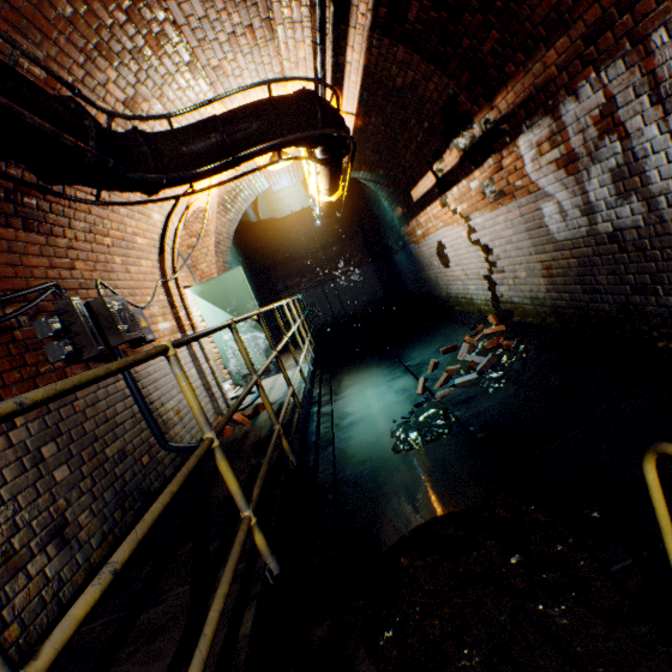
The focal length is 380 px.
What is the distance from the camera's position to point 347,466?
4855mm

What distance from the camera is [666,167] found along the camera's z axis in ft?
8.02

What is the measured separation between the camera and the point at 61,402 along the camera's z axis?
118 inches

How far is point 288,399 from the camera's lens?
403 cm

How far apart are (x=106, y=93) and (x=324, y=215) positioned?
17.1 feet

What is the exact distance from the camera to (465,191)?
211 inches

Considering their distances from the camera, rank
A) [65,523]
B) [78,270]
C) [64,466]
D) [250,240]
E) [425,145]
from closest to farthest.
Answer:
[65,523], [64,466], [78,270], [425,145], [250,240]

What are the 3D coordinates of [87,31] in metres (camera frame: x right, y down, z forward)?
(-1.89, -2.31, 3.02)

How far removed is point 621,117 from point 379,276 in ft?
37.4

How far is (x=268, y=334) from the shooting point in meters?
4.39

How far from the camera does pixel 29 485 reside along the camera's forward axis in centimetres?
249

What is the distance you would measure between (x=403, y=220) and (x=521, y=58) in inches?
233

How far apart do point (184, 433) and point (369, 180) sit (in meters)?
6.84

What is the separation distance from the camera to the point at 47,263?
3.31 metres

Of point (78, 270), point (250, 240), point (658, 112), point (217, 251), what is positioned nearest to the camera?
point (658, 112)

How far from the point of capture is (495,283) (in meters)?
5.64

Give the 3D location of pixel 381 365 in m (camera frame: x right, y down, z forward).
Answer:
(1.08, 0.70, 9.03)

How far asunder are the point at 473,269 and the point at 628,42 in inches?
159

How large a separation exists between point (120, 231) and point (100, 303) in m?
1.25

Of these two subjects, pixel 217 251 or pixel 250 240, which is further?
pixel 250 240

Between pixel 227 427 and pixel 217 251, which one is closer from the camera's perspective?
pixel 227 427

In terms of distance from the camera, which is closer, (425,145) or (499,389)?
(499,389)

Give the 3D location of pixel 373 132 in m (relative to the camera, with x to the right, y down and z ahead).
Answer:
(0.64, -3.34, 6.35)
